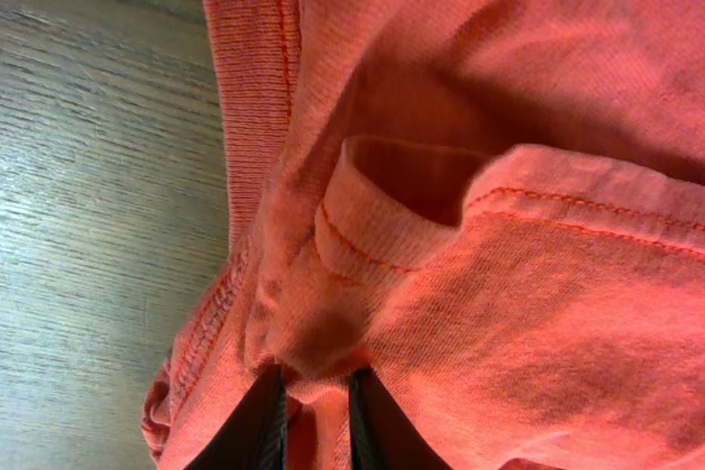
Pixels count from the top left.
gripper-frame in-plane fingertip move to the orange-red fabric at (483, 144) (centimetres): 4 to the right / 5 up
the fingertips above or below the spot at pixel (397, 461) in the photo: above
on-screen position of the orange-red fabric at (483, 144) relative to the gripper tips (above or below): above
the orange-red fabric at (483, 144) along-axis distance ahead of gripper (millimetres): 24
